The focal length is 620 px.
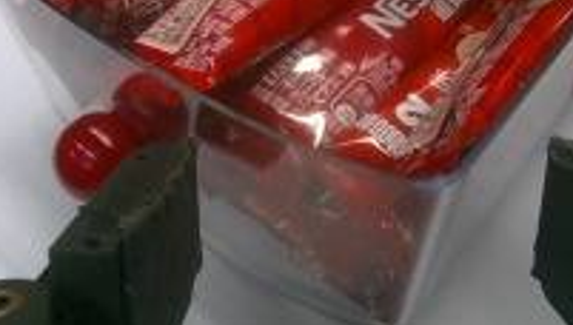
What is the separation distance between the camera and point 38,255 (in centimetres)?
15.9

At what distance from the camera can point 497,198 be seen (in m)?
0.170

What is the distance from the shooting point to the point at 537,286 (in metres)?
0.155

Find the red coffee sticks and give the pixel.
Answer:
(394, 9)

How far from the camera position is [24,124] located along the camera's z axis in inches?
7.28

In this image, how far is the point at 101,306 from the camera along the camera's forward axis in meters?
0.069

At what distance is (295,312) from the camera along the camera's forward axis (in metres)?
0.151
